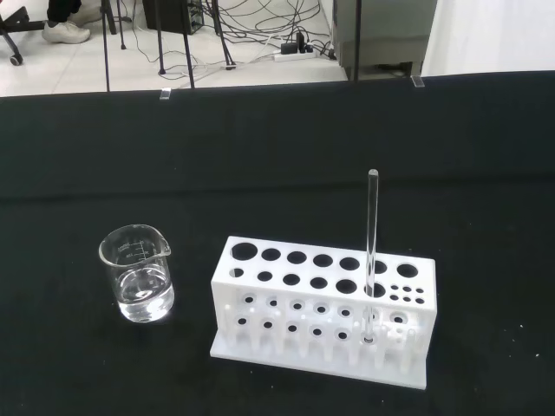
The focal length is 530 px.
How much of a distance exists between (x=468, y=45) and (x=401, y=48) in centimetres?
87.5

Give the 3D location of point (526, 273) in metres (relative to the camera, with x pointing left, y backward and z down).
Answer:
(-0.306, -0.664, 0.080)

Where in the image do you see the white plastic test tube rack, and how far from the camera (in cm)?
(321, 312), 54.3 cm

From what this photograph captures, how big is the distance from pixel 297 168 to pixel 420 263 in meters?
0.333

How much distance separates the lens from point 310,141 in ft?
2.963

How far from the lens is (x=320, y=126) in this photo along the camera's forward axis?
938 millimetres

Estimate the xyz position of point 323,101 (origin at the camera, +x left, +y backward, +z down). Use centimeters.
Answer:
(-8.1, -100.5, -20.4)

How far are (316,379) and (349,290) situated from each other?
0.099 m

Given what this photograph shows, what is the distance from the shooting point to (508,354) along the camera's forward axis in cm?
57.7

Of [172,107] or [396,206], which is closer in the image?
[396,206]

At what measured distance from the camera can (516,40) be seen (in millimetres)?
1391

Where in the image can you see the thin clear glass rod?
(372, 252)

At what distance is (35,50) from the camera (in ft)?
9.923

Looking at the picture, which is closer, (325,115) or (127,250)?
(127,250)

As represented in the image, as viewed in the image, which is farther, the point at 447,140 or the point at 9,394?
the point at 447,140

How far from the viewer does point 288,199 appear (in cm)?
78.6

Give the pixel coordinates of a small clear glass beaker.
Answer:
(139, 273)

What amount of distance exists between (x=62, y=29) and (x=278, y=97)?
2.502 meters

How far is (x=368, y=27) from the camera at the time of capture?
2390mm

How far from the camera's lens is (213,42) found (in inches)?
119.85
